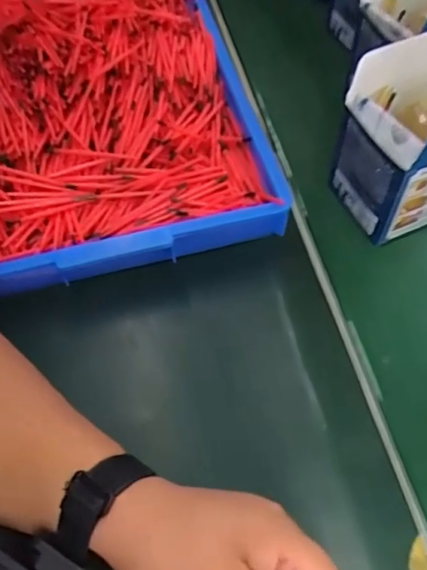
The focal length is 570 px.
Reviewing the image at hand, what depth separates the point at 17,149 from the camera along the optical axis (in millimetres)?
486

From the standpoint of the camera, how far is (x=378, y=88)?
0.445 m

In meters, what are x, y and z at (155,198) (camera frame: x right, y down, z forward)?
(-0.049, -0.072, 0.476)

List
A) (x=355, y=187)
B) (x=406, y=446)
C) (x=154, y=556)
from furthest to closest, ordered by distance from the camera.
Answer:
1. (x=406, y=446)
2. (x=355, y=187)
3. (x=154, y=556)

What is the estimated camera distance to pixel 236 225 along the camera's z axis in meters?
0.436

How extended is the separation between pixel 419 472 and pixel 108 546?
0.343m

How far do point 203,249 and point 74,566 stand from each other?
255 mm

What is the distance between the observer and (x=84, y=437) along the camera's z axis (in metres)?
0.320

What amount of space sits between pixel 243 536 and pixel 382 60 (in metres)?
0.346

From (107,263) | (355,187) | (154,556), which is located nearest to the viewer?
(154,556)

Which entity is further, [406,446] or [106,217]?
[406,446]

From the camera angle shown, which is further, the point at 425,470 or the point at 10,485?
the point at 425,470

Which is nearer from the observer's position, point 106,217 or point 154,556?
point 154,556

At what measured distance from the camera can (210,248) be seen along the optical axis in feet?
1.508

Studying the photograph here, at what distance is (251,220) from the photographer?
435 mm

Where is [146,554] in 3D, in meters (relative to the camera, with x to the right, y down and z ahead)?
(-0.034, 0.138, 0.286)

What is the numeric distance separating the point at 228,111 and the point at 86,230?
0.163 meters

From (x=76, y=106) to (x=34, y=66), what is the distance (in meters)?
0.055

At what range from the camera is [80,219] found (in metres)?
0.468

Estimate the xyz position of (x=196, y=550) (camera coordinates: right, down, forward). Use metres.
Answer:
(-0.008, 0.132, 0.281)

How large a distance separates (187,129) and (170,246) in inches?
4.89

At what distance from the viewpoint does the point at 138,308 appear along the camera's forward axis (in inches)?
19.83

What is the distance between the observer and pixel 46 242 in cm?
46.2
